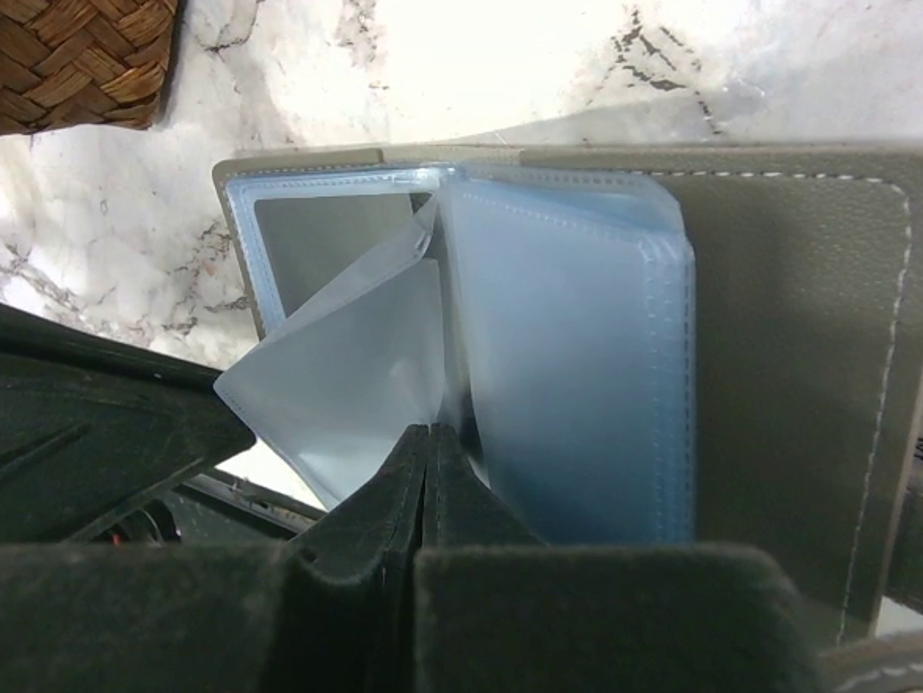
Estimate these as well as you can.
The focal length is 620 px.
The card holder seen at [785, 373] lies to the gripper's right.
